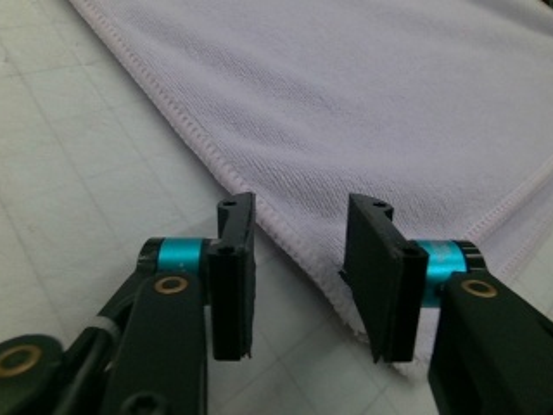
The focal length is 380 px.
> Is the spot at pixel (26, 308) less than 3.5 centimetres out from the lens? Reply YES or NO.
NO.
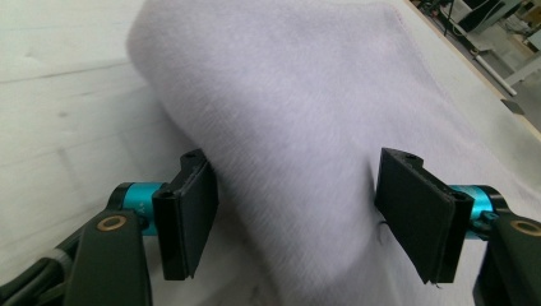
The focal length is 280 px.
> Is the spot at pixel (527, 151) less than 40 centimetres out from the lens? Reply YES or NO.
YES.
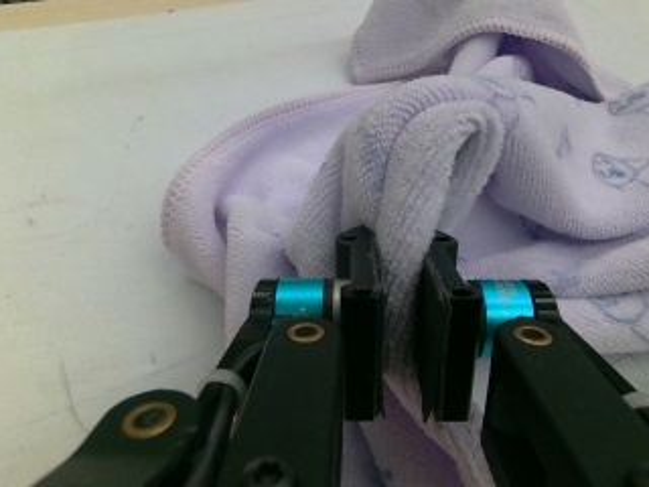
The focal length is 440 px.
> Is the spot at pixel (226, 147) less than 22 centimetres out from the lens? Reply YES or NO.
YES.
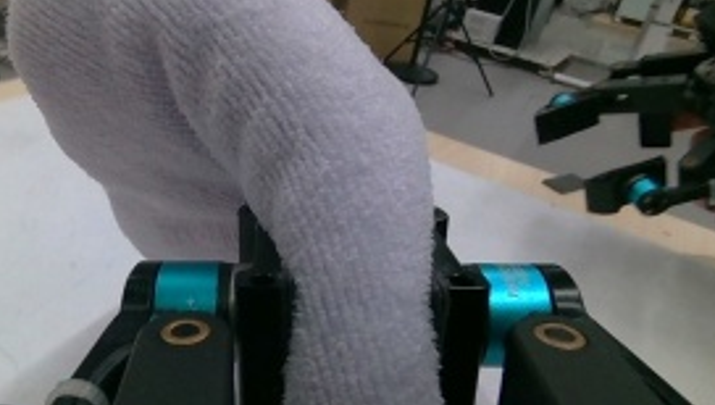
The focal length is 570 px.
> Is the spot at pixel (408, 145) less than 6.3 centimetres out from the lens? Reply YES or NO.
NO.
